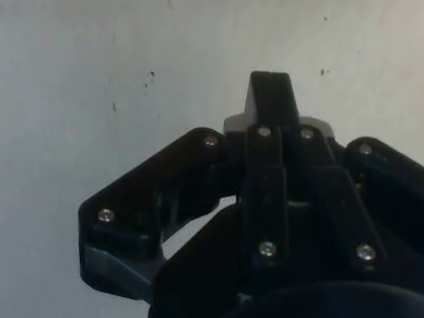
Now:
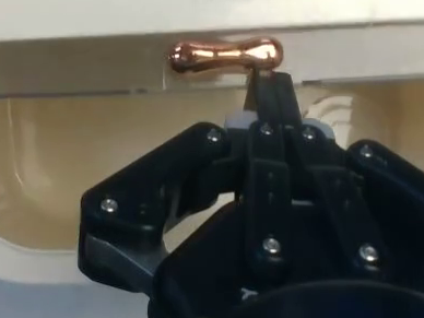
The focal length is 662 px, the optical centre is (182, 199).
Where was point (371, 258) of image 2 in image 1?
moved
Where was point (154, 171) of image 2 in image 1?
moved
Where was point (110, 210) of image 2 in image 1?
moved
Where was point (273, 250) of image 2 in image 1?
moved
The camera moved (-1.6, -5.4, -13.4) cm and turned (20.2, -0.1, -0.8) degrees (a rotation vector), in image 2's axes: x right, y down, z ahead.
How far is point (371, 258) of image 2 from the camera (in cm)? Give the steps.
Same point in image 1: it moved, so can't triangulate
Depth ~ 13.3 cm
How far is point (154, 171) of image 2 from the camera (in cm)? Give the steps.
Same point in image 1: it moved, so can't triangulate
Depth ~ 16.8 cm
